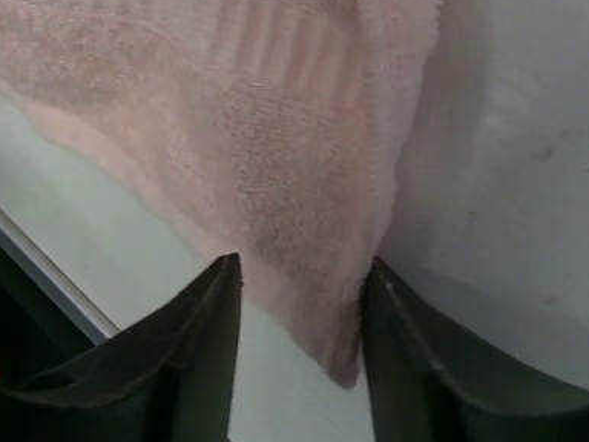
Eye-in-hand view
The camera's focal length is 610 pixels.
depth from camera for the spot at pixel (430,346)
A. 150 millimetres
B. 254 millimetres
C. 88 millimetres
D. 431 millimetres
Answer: C.
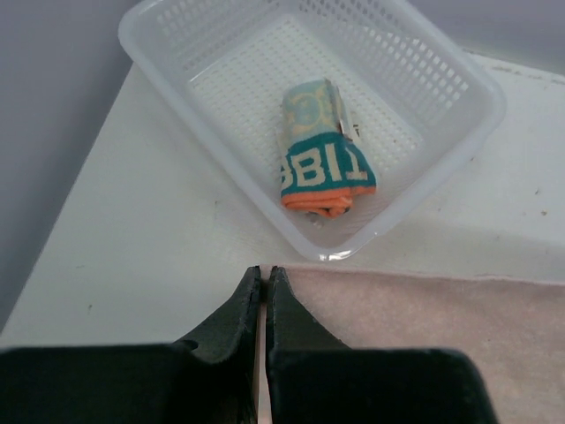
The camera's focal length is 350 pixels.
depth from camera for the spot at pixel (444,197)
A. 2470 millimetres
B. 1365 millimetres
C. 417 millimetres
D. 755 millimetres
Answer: C.
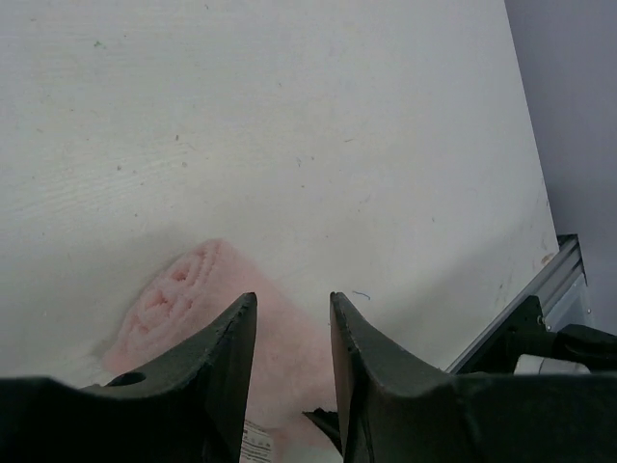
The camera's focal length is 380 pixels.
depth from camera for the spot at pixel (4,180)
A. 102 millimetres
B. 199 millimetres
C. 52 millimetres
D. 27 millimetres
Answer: B.
